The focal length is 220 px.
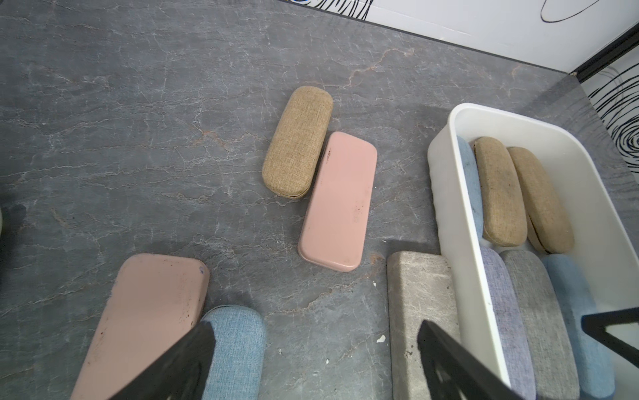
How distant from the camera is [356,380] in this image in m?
0.229

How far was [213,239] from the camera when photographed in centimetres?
24.3

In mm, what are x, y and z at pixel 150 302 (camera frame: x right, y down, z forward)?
(-140, 78, 187)

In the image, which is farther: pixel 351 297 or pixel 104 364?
pixel 351 297

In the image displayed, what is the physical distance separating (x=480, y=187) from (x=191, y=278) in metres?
0.369

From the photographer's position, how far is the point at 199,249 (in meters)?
0.236

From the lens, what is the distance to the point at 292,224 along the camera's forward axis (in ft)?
0.883

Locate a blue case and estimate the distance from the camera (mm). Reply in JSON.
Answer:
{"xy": [238, 346], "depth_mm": 186}

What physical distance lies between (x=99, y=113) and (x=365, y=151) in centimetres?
32.2

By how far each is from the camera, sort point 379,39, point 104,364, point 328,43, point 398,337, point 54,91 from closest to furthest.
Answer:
1. point 104,364
2. point 398,337
3. point 54,91
4. point 328,43
5. point 379,39

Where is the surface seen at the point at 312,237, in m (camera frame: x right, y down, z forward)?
(-0.005, 0.035, 0.239)

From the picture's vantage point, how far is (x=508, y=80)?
49.5cm

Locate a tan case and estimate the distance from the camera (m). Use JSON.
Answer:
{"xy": [298, 142], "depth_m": 0.271}

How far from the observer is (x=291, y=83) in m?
0.345

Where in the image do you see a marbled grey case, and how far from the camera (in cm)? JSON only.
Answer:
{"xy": [414, 304], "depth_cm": 23.5}

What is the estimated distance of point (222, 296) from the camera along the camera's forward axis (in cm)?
22.6

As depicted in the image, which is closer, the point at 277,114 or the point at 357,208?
the point at 357,208

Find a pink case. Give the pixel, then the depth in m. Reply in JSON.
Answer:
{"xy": [339, 200], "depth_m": 0.260}

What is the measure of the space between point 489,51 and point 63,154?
2.654ft

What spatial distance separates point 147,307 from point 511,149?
20.21 inches

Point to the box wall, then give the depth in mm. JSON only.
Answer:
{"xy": [449, 207], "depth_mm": 276}

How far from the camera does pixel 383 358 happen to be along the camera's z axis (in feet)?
0.792
